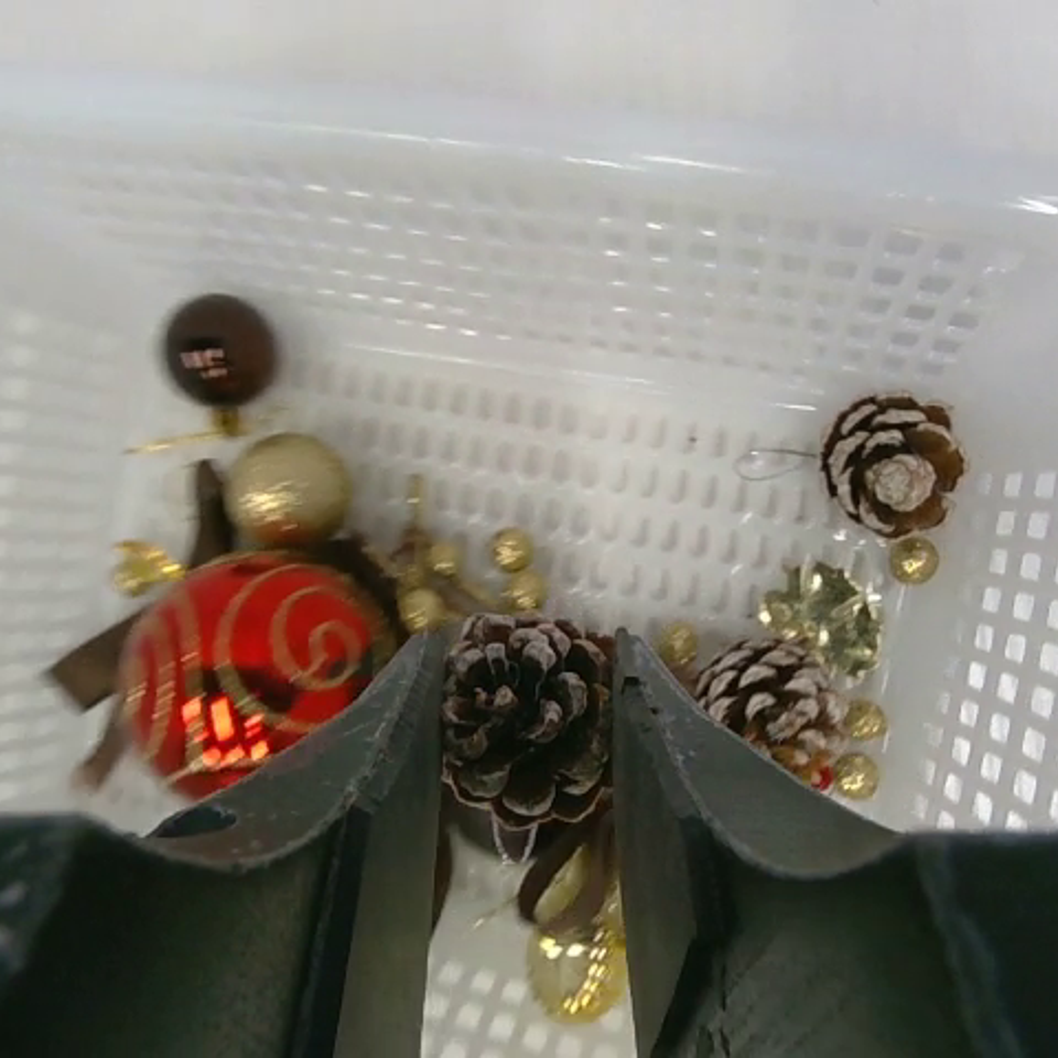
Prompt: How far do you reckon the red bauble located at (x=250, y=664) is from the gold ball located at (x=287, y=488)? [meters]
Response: ~0.060 m.

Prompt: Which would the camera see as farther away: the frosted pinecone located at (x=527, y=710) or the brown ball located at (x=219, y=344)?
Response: The brown ball.

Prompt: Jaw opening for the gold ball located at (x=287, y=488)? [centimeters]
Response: ~3.9 cm.

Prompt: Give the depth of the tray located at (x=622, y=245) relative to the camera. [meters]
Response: ~0.210 m.

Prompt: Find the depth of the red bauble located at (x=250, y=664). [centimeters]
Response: ~23.0 cm.

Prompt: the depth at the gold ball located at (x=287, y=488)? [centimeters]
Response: ~26.5 cm.

